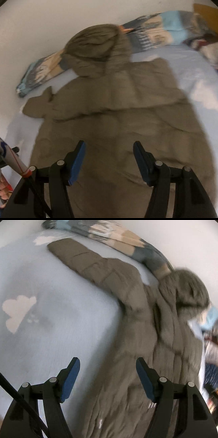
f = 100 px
Q1. Tell me the distance from the camera to the patterned pillow at x=158, y=33. Reply in plain English.
A1. The patterned pillow at x=158, y=33 appears at a camera distance of 39.7 cm.

Q2. Please compute the straight-line distance between the padded jacket at x=119, y=121 and the patterned pillow at x=158, y=33. Reply in plain English.
A2. The 3D distance between the padded jacket at x=119, y=121 and the patterned pillow at x=158, y=33 comes to 51.9 cm.

Q3. The padded jacket at x=119, y=121 is how far from the camera? Reply in plain English.
A3. The scene depth at the padded jacket at x=119, y=121 is 24.0 cm.

Q4. Checking: how far is point x=39, y=52 from my camera right now? Reply in plain English.
A4. Relative to the camera, point x=39, y=52 sits at a depth of 86.1 cm.

